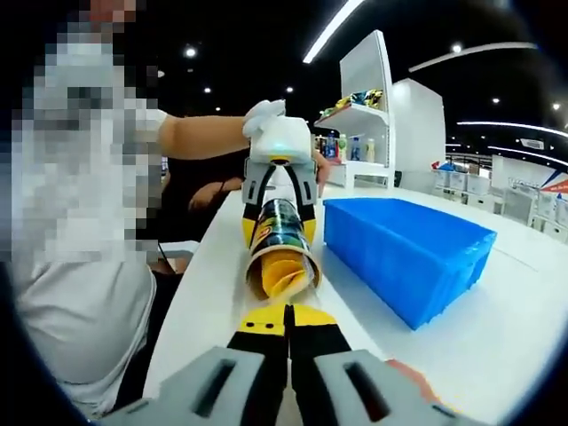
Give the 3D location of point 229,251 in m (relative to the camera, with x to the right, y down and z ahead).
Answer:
(-0.101, 0.060, 0.280)

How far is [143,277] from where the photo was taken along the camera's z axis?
20.4cm

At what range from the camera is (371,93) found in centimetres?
102.0

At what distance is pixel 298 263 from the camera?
0.140 meters

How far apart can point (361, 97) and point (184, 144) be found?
1173 millimetres

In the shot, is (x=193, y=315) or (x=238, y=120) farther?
(x=238, y=120)

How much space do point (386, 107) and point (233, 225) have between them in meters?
1.227

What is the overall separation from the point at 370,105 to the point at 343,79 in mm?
746

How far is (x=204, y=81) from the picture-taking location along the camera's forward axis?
2.938 meters

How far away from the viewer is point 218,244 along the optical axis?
304 millimetres

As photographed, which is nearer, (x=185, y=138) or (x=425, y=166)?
(x=185, y=138)

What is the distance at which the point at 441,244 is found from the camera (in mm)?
220

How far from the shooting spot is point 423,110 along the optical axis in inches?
85.59

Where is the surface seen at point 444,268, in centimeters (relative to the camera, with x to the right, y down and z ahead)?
(10.2, 3.7, 9.3)

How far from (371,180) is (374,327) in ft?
5.158

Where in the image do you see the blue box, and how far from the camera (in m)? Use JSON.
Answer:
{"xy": [404, 244], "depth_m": 0.133}

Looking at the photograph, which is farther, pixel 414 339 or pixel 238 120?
pixel 238 120

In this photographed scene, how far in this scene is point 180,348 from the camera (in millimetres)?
99
